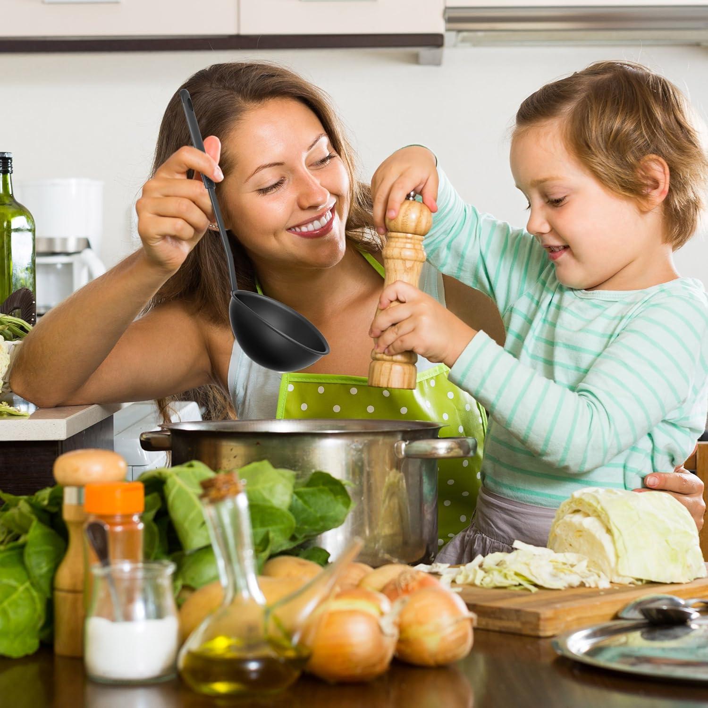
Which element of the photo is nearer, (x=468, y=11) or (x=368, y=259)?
(x=368, y=259)

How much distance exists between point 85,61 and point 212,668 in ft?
9.27

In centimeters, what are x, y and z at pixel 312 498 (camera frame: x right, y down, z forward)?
(-3, 11, 69)

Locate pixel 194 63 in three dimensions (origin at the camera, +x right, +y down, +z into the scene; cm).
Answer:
(-52, -94, 296)

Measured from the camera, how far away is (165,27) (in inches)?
99.3

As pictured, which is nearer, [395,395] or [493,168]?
[395,395]

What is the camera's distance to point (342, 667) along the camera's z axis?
538 millimetres

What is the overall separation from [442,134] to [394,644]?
8.64ft

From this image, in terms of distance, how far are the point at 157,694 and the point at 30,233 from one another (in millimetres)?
1203

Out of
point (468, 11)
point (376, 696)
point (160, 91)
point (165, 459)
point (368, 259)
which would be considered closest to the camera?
point (376, 696)

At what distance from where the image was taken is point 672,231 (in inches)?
44.8

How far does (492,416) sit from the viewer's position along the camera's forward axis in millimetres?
1023

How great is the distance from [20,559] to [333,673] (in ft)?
0.83

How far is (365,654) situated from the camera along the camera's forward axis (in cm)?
54

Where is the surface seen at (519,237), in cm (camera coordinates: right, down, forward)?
(24, -17, 134)

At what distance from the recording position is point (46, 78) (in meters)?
3.00

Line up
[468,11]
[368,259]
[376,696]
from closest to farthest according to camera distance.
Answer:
[376,696] < [368,259] < [468,11]

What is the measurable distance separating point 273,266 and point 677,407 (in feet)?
2.32

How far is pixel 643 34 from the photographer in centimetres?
263

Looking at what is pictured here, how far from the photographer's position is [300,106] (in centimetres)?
140

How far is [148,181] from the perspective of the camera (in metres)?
1.15

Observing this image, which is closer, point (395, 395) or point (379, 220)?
point (379, 220)

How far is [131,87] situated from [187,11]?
0.57 m
